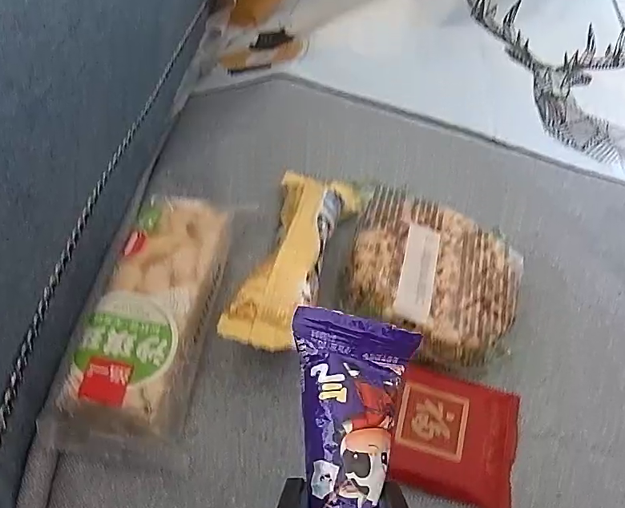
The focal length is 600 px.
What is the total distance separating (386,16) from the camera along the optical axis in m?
0.44

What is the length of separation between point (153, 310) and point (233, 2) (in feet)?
0.95

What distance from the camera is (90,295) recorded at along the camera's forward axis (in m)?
0.24

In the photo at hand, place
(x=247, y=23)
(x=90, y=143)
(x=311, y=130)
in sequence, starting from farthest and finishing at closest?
1. (x=247, y=23)
2. (x=311, y=130)
3. (x=90, y=143)

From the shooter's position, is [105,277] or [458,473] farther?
[105,277]

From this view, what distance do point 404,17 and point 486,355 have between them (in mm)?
308

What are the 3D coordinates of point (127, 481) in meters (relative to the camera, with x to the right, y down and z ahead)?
(-0.069, 0.081, 0.198)

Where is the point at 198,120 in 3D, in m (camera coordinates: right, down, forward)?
(-0.067, -0.080, 0.342)

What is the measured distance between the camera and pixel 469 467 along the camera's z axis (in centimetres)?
21.4

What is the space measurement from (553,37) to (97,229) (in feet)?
1.37

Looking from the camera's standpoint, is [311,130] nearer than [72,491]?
No

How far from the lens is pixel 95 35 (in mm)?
207

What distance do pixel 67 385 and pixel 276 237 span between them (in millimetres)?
112

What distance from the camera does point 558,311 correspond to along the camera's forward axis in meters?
0.29

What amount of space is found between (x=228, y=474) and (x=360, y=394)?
0.09m

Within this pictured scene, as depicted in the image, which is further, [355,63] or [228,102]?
[355,63]

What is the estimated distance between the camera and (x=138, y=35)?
0.836 feet

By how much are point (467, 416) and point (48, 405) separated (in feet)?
0.54

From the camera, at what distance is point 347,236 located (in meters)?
0.28

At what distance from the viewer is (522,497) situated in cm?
21.6

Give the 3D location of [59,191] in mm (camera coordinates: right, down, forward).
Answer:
(-92, -25, 203)

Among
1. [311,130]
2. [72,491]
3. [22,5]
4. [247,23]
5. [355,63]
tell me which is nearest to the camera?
[22,5]

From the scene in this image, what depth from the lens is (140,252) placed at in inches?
9.38
